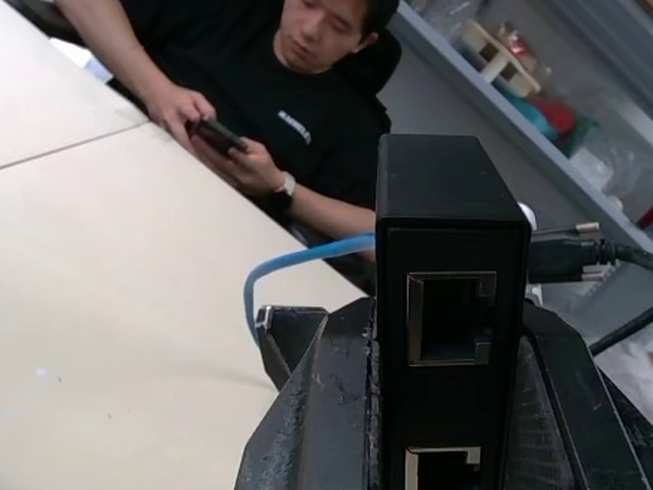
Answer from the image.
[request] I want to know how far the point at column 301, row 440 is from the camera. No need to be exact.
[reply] about 6 cm
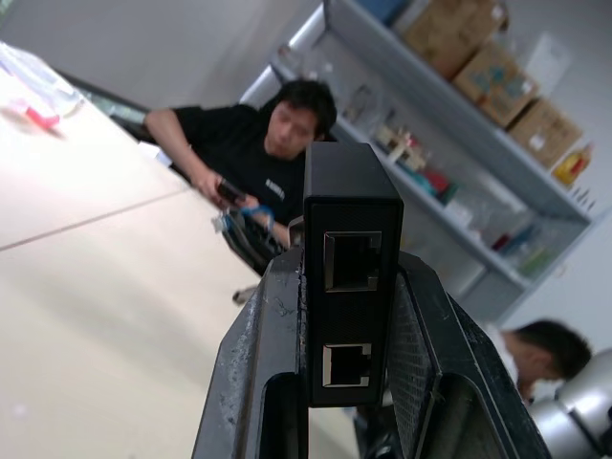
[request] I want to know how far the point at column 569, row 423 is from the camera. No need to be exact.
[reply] about 30 cm
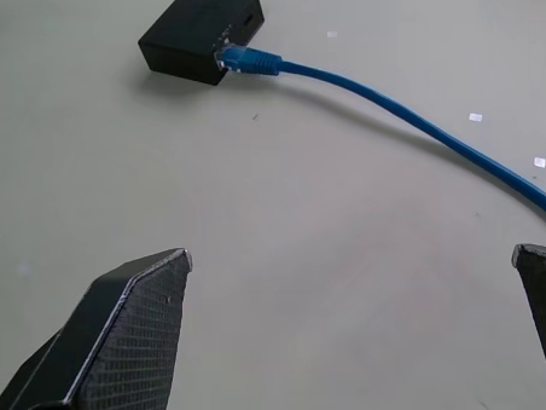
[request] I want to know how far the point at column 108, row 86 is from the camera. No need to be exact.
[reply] about 27 cm
